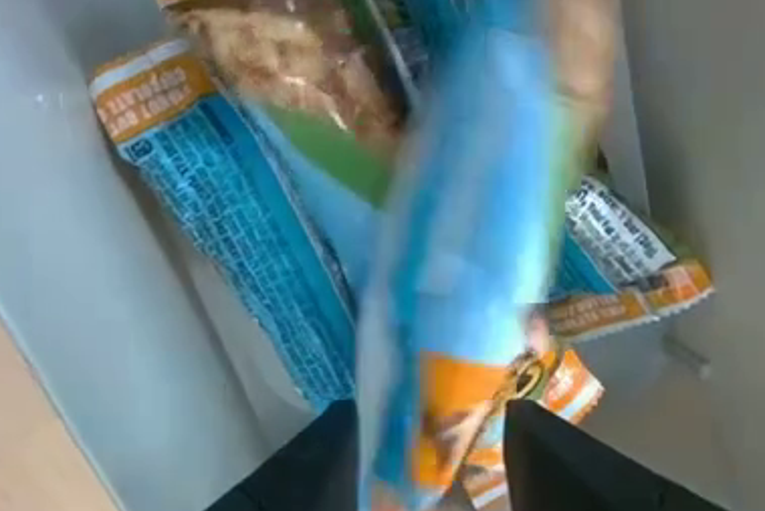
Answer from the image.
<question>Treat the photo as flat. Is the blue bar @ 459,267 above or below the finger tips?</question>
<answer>above</answer>
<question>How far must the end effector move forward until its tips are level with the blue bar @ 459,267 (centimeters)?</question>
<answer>1.7 cm</answer>
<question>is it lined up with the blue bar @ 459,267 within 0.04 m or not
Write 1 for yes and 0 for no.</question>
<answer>1</answer>
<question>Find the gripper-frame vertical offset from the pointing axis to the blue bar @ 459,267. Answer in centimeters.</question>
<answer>up: 2.4 cm</answer>
